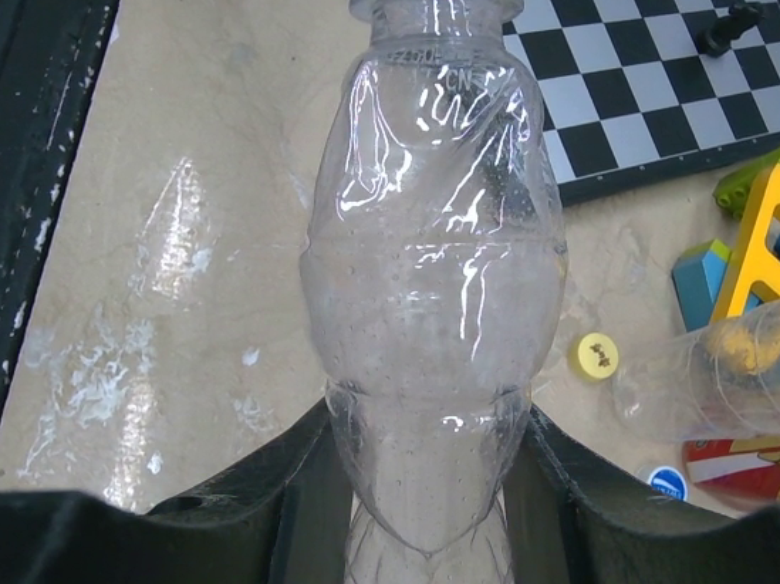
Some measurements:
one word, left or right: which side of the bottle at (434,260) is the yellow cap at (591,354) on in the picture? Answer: right
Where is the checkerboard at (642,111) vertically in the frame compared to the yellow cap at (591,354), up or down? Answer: up
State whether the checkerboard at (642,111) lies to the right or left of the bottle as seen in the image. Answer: right
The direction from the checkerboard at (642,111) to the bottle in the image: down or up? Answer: down
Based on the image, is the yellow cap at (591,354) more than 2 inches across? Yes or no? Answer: no
